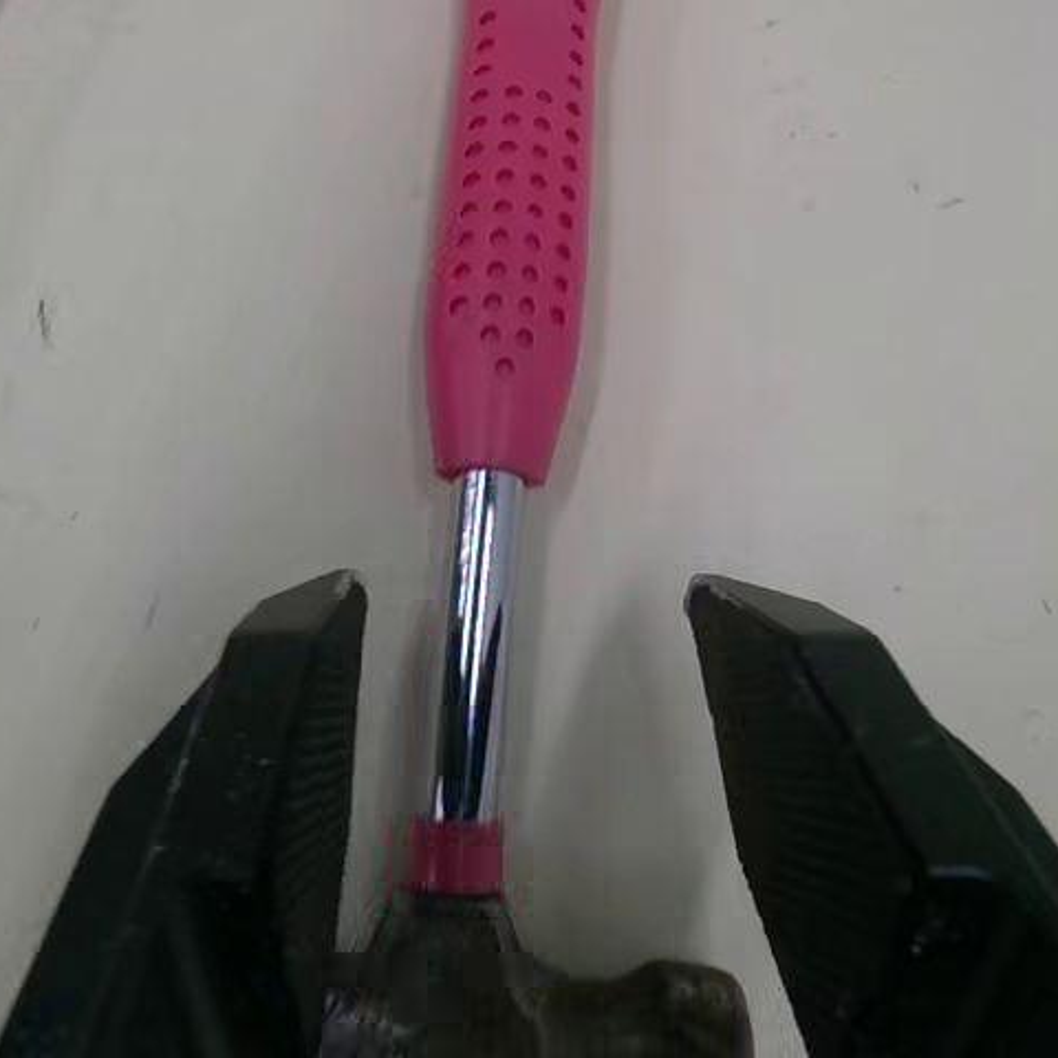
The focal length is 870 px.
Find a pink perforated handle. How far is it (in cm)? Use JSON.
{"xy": [510, 265], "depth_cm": 12.1}
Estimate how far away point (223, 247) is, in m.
0.13
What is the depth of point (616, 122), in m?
0.13
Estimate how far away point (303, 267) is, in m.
0.13
